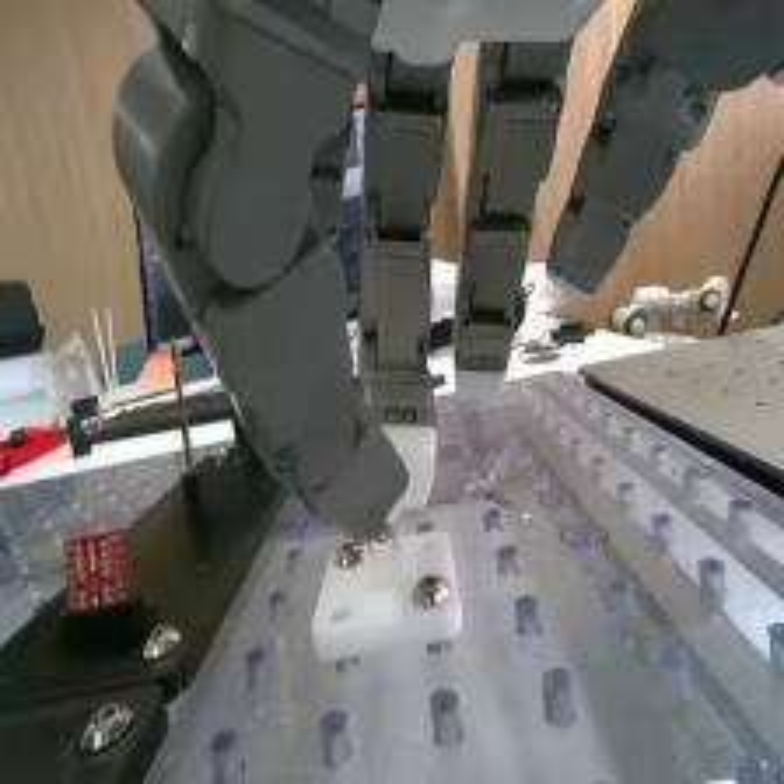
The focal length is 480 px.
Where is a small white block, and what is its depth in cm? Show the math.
Pixel: (369, 607)
Edge pixels: (318, 608), (455, 582)
Span in the image = sqrt((455 - 318)^2 + (608 - 582)^2) = 139 px
Physical span: about 3.9 cm
Depth = focal length * physical span / span in the image = 480 * 3.9 / 139 = 13.5 cm
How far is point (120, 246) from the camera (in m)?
2.643
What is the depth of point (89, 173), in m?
2.596
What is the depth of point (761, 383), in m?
0.251
